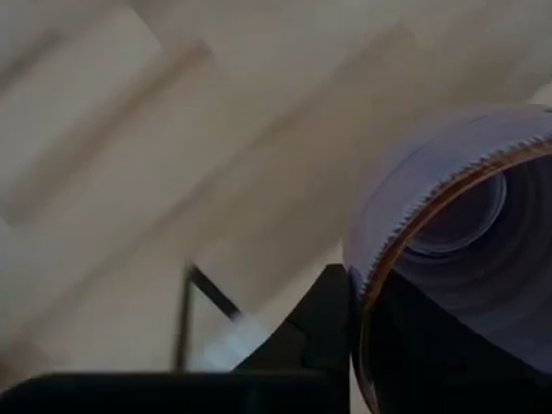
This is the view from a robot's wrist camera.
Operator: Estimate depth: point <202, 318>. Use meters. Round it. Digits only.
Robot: 0.40
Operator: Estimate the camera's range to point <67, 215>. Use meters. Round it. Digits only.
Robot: 0.36
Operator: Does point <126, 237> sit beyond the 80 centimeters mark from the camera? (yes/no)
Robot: No
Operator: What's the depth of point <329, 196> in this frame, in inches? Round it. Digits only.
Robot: 15
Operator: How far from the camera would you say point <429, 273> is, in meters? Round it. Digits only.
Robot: 0.16
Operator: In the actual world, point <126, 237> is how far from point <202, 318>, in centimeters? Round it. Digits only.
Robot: 10
